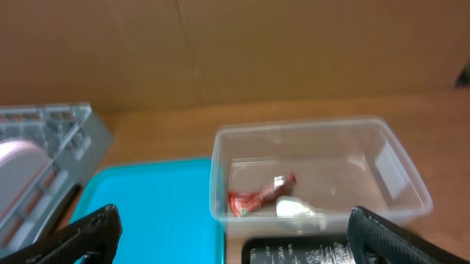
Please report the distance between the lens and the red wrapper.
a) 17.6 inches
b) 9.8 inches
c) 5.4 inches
a)
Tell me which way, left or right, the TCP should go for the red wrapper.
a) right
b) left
a)
